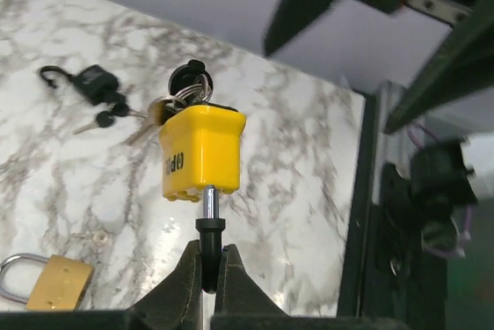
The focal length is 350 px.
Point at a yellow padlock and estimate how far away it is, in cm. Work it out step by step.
Location: (199, 138)
Edge pixels: (202, 105), (202, 188)
Size in the image = 188 − 105 = 83 px
True size ≈ 3.4 cm
Distance = focal length × true size / size in the image = 350 × 3.4 / 83 = 14.3 cm
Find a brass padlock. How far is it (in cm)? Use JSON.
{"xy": [61, 286], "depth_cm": 38.5}
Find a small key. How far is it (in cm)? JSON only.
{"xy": [105, 119], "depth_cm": 51.3}
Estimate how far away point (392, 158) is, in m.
0.600
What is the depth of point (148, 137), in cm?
52.0
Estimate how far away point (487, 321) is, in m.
0.490
